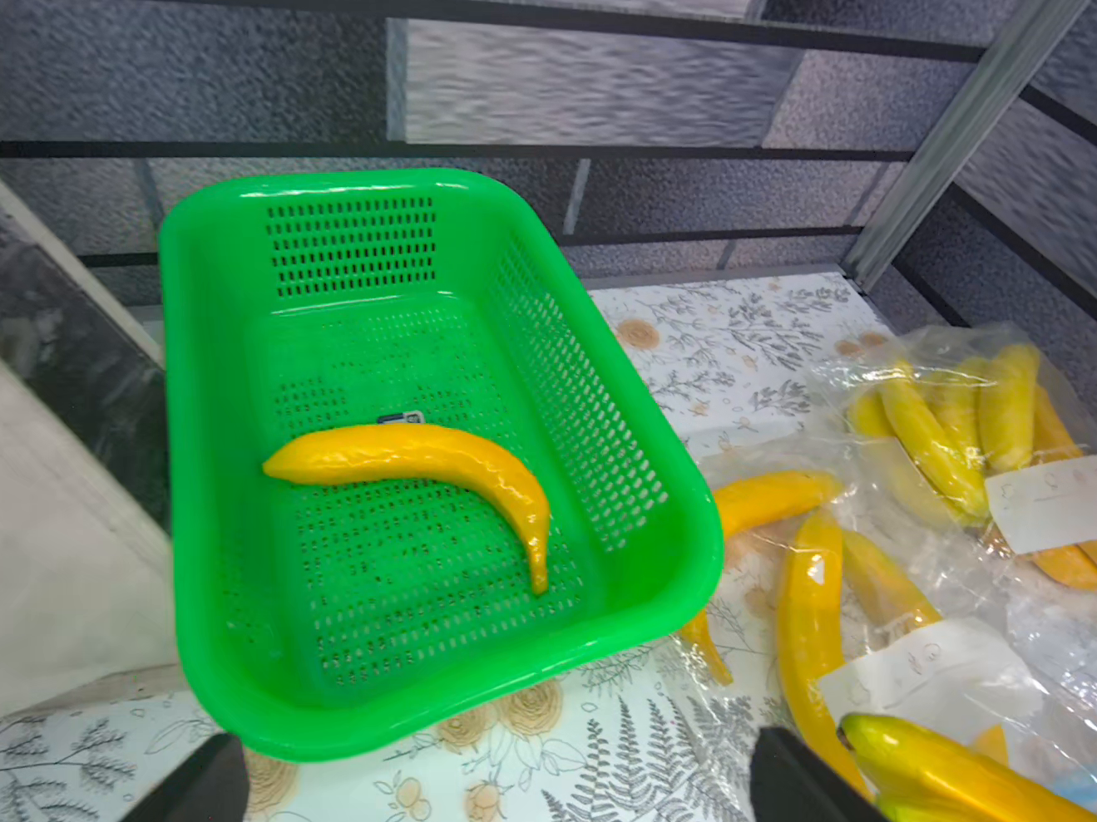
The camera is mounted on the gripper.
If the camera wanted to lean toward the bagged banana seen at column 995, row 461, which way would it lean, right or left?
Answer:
right
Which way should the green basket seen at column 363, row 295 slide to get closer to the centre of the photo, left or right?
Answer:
right
